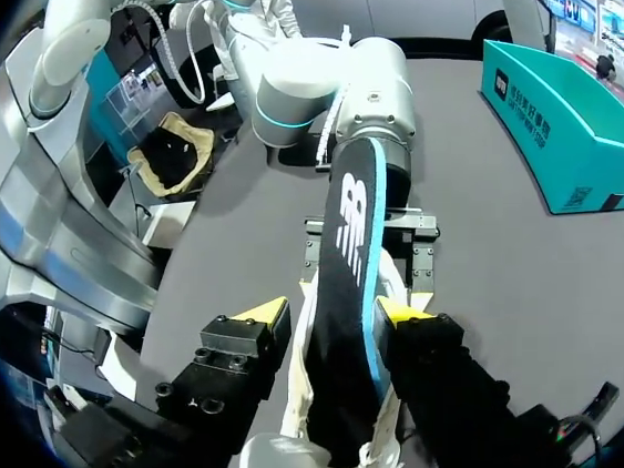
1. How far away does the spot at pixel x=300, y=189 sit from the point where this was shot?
14 in.
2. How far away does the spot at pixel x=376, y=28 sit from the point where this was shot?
60 in.
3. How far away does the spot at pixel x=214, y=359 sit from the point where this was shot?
3 in.
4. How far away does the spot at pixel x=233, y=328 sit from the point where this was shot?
3 in.
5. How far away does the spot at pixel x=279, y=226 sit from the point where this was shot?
13 in.
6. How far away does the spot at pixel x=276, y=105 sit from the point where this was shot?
11 in.
